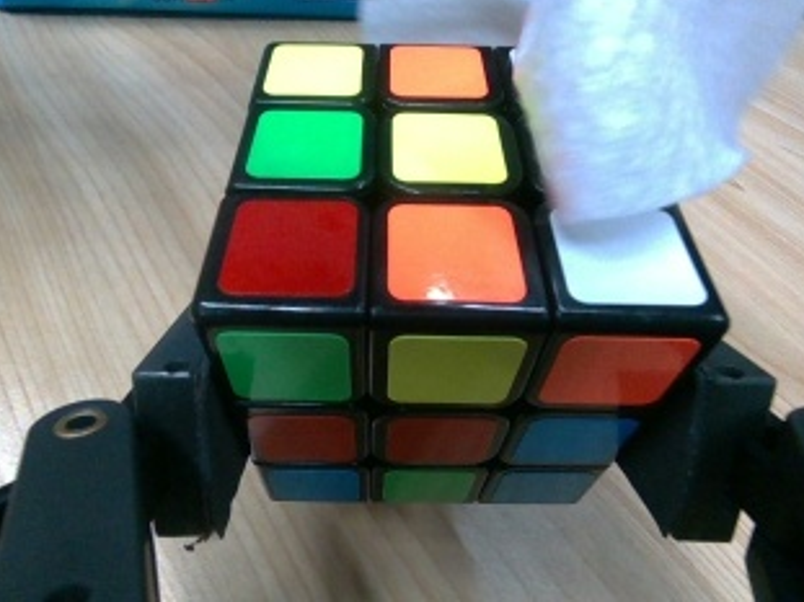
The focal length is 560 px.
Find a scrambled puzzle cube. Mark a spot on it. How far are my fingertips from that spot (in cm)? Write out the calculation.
Where the fingertips would meet: at (410, 324), depth ≈ 11.2 cm
Scrambled puzzle cube: at (427, 264), depth ≈ 6.7 cm
Forward = object depth − fingertip depth = 6.7 − 11.2 = -4.5 cm
Right of the fingertips ≈ -0.1 cm
Down from the fingertips ≈ -1.0 cm
Straight-line distance = √(forward² + right² + down²) = √((-4.5)² + (-0.1)² + (-1.0)²) = 4.6 cm
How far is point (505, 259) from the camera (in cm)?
6.8
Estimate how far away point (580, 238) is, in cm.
7.0
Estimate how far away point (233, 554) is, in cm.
12.4
